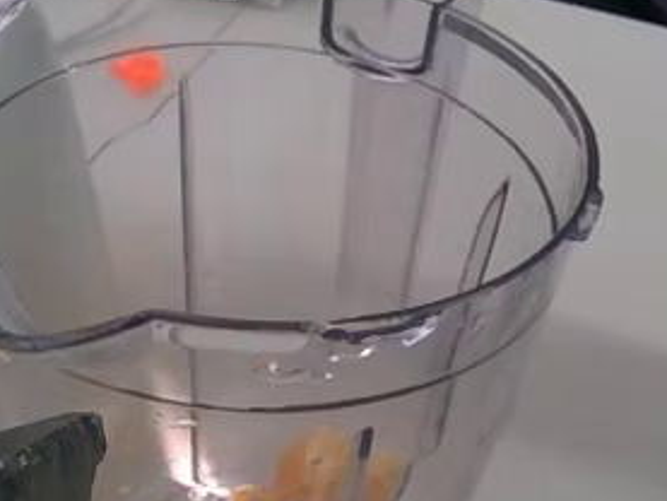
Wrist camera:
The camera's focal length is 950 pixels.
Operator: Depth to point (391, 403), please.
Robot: 16.1 centimetres.
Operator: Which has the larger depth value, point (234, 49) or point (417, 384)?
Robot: Point (234, 49).
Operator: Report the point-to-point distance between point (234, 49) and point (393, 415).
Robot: 12.4 centimetres.
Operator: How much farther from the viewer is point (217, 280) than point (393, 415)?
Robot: 12.7 centimetres.
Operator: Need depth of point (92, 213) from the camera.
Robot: 26.0 centimetres.
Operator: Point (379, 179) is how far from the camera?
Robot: 26.1 centimetres.
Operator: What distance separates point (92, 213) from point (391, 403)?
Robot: 12.9 centimetres.
